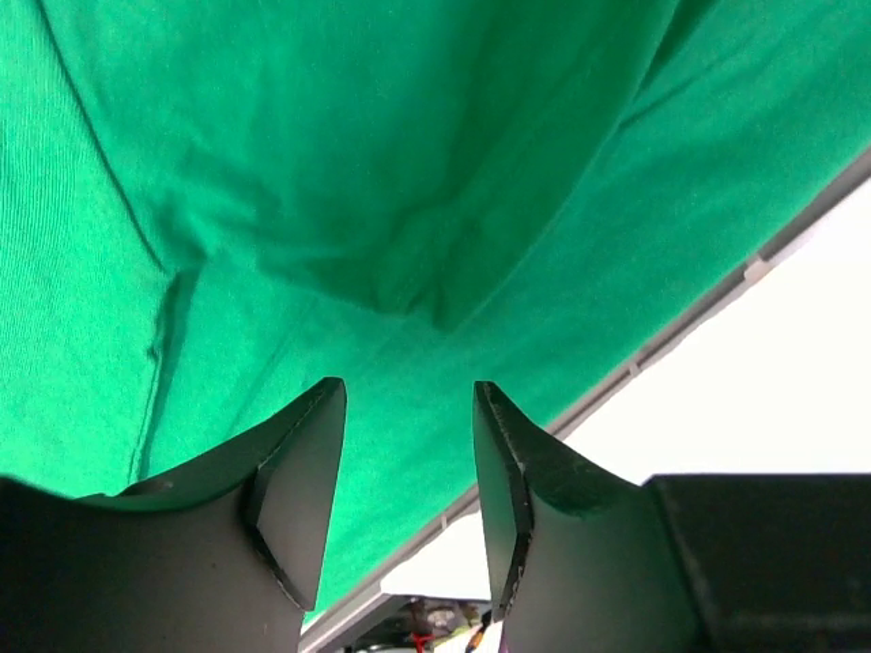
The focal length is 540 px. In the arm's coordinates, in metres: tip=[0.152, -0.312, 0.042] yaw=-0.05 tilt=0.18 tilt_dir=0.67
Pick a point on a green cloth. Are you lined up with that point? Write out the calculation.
Green cloth: pixel (342, 163)
Spot straight below the gripper: (397, 327)
Offset right in the image ≈ -0.011 m
Offset up in the image ≈ 0.058 m
Image right, in the arm's axes = (cos(yaw), sin(yaw)) = (cos(-0.05), sin(-0.05)) = (0.999, -0.050)
Image up, in the arm's axes = (-sin(yaw), cos(yaw)) = (0.050, 0.999)
Move = offset right * image right + offset up * image up = -0.011 * (0.999, -0.050) + 0.058 * (0.050, 0.999) = (-0.008, 0.058) m
Goal = tip + move = (0.152, -0.312) + (-0.008, 0.058) = (0.144, -0.254) m
Distance to move = sqrt((-0.008)^2 + 0.058^2) = 0.059 m
Lined up (within 0.02 m)? 0.059 >= 0.02, so no
